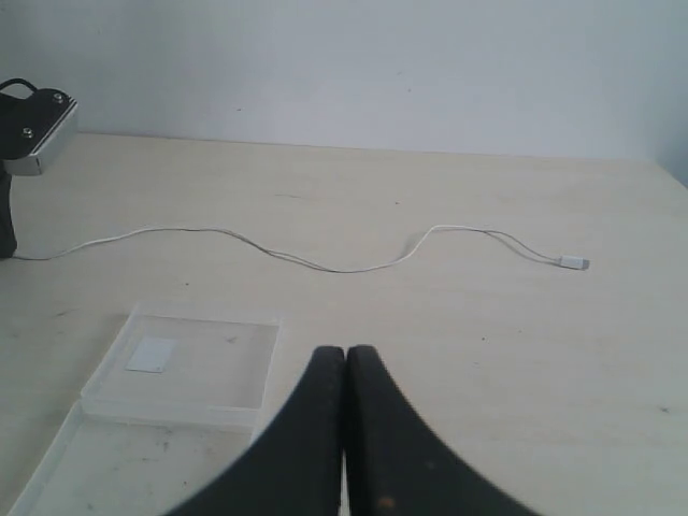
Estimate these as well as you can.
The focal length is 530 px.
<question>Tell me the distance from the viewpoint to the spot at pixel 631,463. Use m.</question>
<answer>0.320 metres</answer>
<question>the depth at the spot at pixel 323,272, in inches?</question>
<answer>18.1 inches</answer>
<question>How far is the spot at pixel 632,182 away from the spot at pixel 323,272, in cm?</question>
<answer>42.5 centimetres</answer>
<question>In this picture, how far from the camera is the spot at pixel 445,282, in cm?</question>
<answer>45.7 centimetres</answer>
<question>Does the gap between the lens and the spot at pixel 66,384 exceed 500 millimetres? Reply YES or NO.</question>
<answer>NO</answer>
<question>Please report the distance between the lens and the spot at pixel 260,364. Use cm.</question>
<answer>36.5 centimetres</answer>
